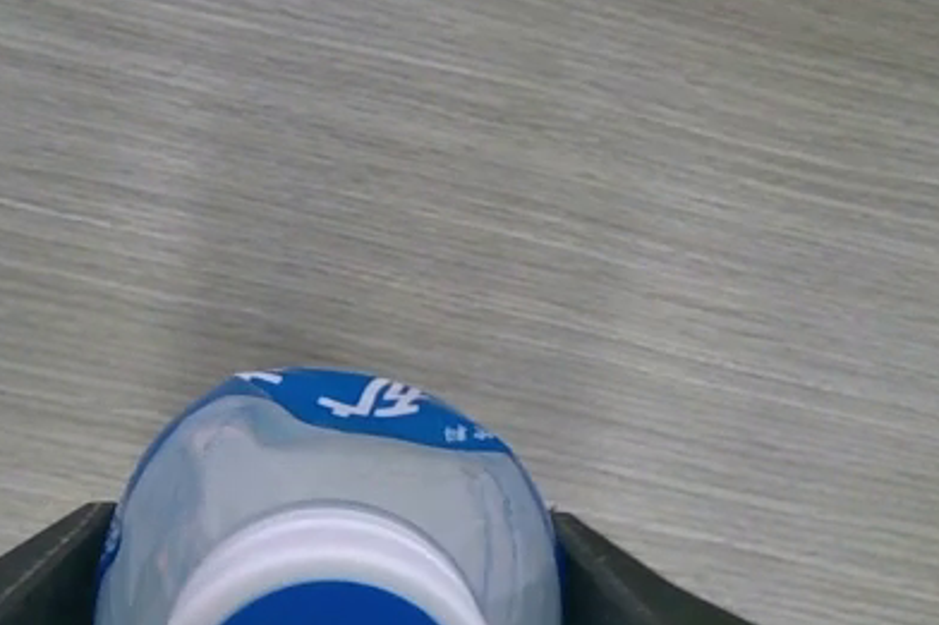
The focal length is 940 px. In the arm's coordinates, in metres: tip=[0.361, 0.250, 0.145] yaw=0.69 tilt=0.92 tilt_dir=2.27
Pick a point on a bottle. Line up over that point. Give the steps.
Bottle: pixel (326, 597)
Going straight down, the gripper lands at: (326, 535)
Error right in the picture ~ 0.002 m
Error up in the picture ~ -0.001 m
Picture right, in the arm's axes = (cos(yaw), sin(yaw)) = (cos(0.69), sin(0.69)) = (0.771, 0.637)
Picture up, in the arm's axes = (-sin(yaw), cos(yaw)) = (-0.637, 0.771)
Move = error right * picture right + error up * picture up = 0.002 * (0.771, 0.637) + (-0.001) * (-0.637, 0.771) = (0.002, 0.001) m
Goal = tip + move = (0.361, 0.250) + (0.002, 0.001) = (0.363, 0.251) m
Distance to move = sqrt(0.002**2 + 0.001**2) = 0.002 m
Lined up already (within 0.02 m)? 0.002 < 0.02, so yes
